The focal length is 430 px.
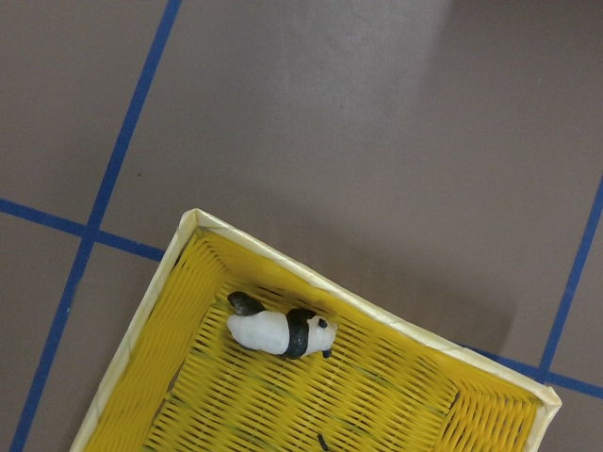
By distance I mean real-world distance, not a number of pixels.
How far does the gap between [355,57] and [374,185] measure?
0.104 m

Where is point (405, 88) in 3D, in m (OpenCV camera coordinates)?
(0.085, -0.112, 0.356)

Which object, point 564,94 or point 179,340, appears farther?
point 564,94

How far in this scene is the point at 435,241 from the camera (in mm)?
363

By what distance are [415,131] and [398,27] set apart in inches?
3.34

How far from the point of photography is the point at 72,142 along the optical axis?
33.8 centimetres

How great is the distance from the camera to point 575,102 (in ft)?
1.206

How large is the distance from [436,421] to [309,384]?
10.9cm

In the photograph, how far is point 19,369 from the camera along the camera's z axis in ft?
1.118

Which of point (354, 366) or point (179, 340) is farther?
point (354, 366)

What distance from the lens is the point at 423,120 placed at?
0.358 metres

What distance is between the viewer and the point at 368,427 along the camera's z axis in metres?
0.356

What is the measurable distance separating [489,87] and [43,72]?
356 millimetres

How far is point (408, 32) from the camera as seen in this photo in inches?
13.95

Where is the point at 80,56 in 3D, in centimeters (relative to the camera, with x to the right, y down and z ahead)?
(-17.1, -13.0, 33.5)

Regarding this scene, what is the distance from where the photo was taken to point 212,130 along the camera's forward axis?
1.134ft

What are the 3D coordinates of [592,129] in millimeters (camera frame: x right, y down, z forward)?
(248, -81, 370)

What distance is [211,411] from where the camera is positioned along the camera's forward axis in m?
0.347

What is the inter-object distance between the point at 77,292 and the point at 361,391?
24.0 cm

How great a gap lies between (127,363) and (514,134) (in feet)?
1.138

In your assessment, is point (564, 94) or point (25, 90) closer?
point (25, 90)
